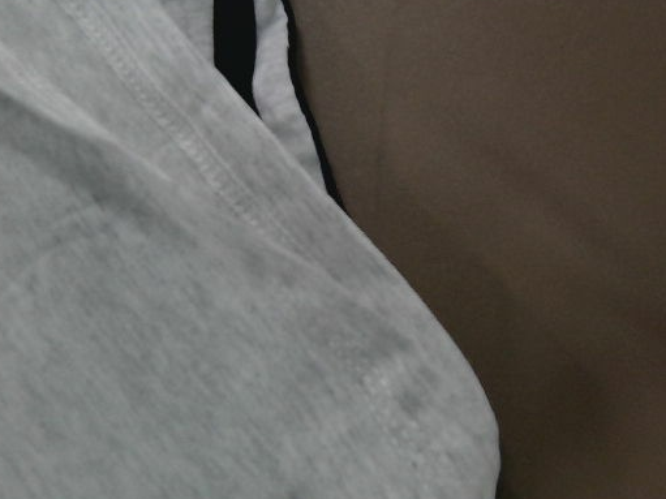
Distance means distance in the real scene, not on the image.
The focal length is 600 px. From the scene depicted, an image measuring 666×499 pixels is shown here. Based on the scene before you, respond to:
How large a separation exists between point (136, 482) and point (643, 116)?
0.520ft

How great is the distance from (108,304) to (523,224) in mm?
108

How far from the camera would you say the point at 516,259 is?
0.494 feet

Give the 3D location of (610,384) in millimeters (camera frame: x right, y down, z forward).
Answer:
(68, 33, 148)

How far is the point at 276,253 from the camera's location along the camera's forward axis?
0.151 meters

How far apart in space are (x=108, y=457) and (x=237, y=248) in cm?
6.4

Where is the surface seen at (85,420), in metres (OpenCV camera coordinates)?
(-0.064, 0.044, 0.159)

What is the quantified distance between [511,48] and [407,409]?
0.094 meters

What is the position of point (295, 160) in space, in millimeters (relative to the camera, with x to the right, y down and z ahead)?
(-10, -23, 152)

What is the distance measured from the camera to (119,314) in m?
0.158

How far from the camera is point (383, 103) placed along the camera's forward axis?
15.5 centimetres

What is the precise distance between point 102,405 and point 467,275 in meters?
0.100

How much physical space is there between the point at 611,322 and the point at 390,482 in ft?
0.217

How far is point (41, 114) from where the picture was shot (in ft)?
0.525

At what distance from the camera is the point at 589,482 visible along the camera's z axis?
14.7 centimetres

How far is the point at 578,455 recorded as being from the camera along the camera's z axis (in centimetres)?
14.8

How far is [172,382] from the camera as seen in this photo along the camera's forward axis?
0.156m

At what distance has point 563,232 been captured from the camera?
0.492 ft
